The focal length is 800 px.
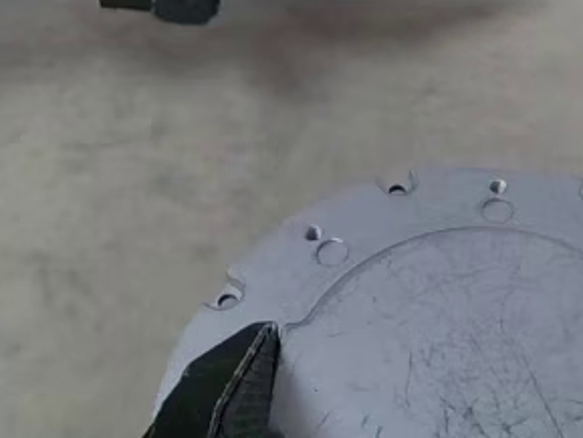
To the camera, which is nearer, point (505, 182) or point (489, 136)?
point (505, 182)

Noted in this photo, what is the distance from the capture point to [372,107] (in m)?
0.211

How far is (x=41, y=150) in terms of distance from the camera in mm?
218

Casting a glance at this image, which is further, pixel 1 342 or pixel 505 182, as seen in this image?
pixel 1 342

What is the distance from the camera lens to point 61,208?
20.3 cm

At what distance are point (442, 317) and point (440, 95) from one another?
116mm

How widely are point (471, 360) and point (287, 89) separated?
0.132 m

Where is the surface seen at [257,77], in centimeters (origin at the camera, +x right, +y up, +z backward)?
(-0.9, 3.9, -22.4)

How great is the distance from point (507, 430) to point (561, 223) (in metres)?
0.035

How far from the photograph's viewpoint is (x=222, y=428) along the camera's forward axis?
84mm

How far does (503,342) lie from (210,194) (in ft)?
0.360

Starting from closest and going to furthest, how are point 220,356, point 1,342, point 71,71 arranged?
point 220,356, point 1,342, point 71,71

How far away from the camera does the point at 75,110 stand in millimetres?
226

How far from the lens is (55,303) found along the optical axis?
0.606 ft

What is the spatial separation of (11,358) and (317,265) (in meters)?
0.090

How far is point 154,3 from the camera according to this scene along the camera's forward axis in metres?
0.187

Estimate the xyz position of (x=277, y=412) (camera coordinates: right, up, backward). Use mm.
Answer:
(-2, -25, -103)

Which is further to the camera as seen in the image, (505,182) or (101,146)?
(101,146)

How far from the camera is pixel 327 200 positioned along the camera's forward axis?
0.125m

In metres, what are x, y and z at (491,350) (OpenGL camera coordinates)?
(0.026, -0.017, -0.102)

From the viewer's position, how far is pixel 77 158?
0.214 m

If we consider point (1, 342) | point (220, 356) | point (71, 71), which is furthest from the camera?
point (71, 71)

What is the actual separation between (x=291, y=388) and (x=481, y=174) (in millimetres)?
45
